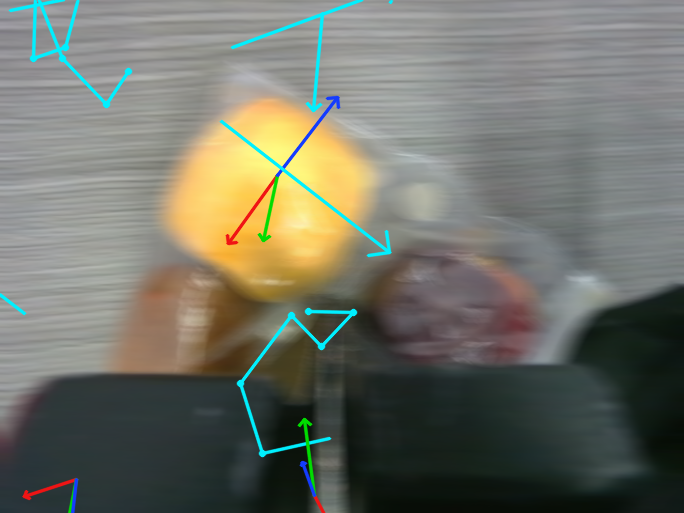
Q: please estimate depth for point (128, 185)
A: 16.1 cm.
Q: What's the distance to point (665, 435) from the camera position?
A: 14.8 cm.
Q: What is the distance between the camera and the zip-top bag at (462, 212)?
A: 18.0 cm.
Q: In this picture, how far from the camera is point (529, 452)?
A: 3.1 cm.
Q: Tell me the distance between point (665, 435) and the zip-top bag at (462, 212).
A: 11.0 cm.
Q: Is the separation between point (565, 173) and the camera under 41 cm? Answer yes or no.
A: Yes.
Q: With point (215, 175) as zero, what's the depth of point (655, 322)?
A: 2.5 cm.
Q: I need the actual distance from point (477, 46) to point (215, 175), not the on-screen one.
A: 12.7 cm.
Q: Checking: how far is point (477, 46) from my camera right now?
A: 17.5 cm.
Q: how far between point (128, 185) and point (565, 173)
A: 18.6 cm.
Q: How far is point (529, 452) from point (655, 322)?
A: 14.7 cm.
